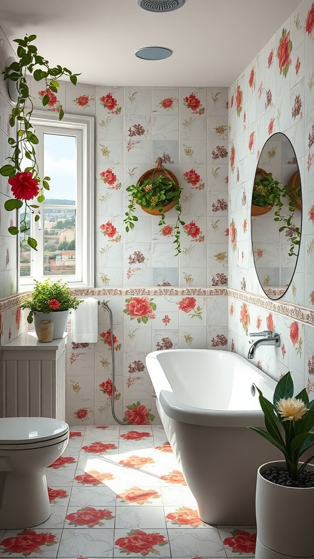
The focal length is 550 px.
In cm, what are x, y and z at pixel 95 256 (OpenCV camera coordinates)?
(-48, -18, 429)

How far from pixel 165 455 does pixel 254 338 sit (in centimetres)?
97

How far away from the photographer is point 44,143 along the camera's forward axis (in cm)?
423

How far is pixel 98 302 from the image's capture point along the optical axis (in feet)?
14.0

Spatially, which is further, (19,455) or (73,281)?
(73,281)

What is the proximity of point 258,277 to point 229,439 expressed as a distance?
4.14ft

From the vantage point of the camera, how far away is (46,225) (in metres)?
4.28

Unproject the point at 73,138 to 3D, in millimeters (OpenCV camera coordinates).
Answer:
(-655, -1099, 4328)

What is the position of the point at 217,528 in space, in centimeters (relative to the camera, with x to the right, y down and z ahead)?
(29, 119, 264)

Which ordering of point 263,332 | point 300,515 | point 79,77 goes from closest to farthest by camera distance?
1. point 300,515
2. point 263,332
3. point 79,77

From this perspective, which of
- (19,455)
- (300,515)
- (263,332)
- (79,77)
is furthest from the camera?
(79,77)

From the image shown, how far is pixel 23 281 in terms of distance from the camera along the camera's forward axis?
13.4 ft

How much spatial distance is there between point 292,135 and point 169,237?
64.3 inches

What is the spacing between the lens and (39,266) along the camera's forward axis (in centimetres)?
418

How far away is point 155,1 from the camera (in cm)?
274

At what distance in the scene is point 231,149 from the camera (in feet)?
13.8

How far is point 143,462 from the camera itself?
3545mm

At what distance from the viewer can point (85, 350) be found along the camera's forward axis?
168 inches

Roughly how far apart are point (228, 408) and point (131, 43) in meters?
2.39

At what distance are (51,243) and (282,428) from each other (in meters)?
2.50

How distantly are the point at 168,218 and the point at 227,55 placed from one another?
1274 mm

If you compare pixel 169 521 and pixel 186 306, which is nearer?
pixel 169 521

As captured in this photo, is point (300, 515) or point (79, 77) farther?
point (79, 77)
